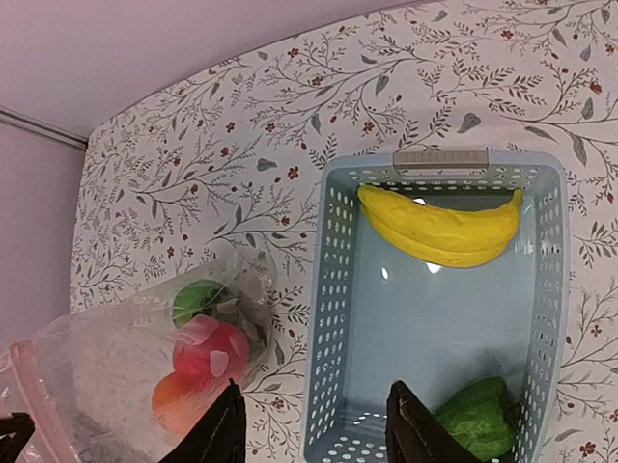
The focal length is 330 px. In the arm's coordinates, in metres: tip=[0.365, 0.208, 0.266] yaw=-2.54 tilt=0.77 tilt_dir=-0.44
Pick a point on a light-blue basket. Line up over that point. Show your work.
Light-blue basket: at (396, 315)
Going straight down, the gripper lands at: (422, 324)
Error right in the image ~ -0.027 m
Error up in the image ~ 0.010 m
Image right, in the arm's axes = (cos(yaw), sin(yaw)) = (cos(-2.54), sin(-2.54)) = (-0.824, -0.566)
Image up, in the arm's axes = (-sin(yaw), cos(yaw)) = (0.566, -0.824)
Move = error right * image right + error up * image up = -0.027 * (-0.824, -0.566) + 0.010 * (0.566, -0.824) = (0.028, 0.007) m
Goal = tip + move = (0.365, 0.208) + (0.028, 0.007) = (0.393, 0.215) m
Length of the move = sqrt(0.028**2 + 0.007**2) = 0.029 m
Lined up to begin with (within 0.02 m)? 0.029 >= 0.02, so no
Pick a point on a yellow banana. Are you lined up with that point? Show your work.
Yellow banana: at (449, 231)
Going straight down, the gripper lands at: (422, 324)
Error right in the image ~ 0.036 m
Error up in the image ~ 0.079 m
Image right, in the arm's axes = (cos(yaw), sin(yaw)) = (cos(-2.54), sin(-2.54)) = (-0.824, -0.566)
Image up, in the arm's axes = (-sin(yaw), cos(yaw)) = (0.566, -0.824)
Move = error right * image right + error up * image up = 0.036 * (-0.824, -0.566) + 0.079 * (0.566, -0.824) = (0.015, -0.085) m
Goal = tip + move = (0.365, 0.208) + (0.015, -0.085) = (0.380, 0.123) m
Length of the move = sqrt(0.015**2 + (-0.085)**2) = 0.086 m
Lined up (within 0.02 m)? 0.086 >= 0.02, so no
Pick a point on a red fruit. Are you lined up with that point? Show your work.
Red fruit: at (210, 349)
Going straight down, the gripper lands at: (422, 324)
Error right in the image ~ -0.173 m
Error up in the image ~ -0.017 m
Image right, in the arm's axes = (cos(yaw), sin(yaw)) = (cos(-2.54), sin(-2.54)) = (-0.824, -0.566)
Image up, in the arm's axes = (-sin(yaw), cos(yaw)) = (0.566, -0.824)
Move = error right * image right + error up * image up = -0.173 * (-0.824, -0.566) + (-0.017) * (0.566, -0.824) = (0.133, 0.112) m
Goal = tip + move = (0.365, 0.208) + (0.133, 0.112) = (0.498, 0.320) m
Length of the move = sqrt(0.133**2 + 0.112**2) = 0.174 m
Lined up (within 0.02 m)? 0.174 >= 0.02, so no
